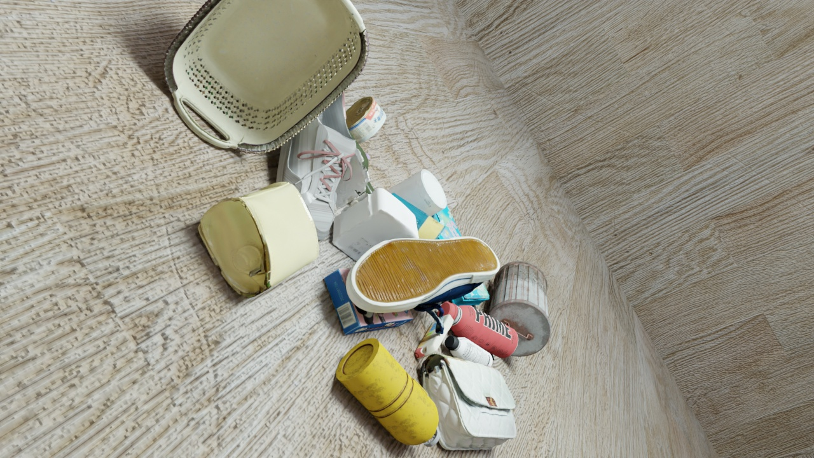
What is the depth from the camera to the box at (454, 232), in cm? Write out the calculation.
Edges: (432, 215), (475, 305)
Real span across the view ≈ 20.0 cm
Span in pixels = √((475 - 432)² + (305 - 215)²) = 100 px
Focal length ≈ 580 px
Distance = focal length · real span / span in pixels = 580 · 20.0 / 100 = 116.0 cm
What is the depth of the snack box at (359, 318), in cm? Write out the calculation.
Edges: (323, 279), (412, 319)
Real span across the view ≈ 14.3 cm
Span in pixels = √((412 - 323)² + (319 - 279)²) = 98 px
Distance = focal length · real span / span in pixels = 580 · 14.3 / 98 = 84.6 cm
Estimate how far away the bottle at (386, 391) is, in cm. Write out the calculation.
Edges: (347, 352), (432, 438)
Real span across the view ≈ 15.8 cm
Span in pixels = √((432 - 347)² + (438 - 352)²) = 121 px
Distance = focal length · real span / span in pixels = 580 · 15.8 / 121 = 75.7 cm
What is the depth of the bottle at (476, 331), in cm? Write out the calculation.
Edges: (441, 307), (517, 345)
Real span across the view ≈ 15.8 cm
Span in pixels = √((517 - 441)² + (345 - 307)²) = 85 px
Distance = focal length · real span / span in pixels = 580 · 15.8 / 85 = 107.8 cm
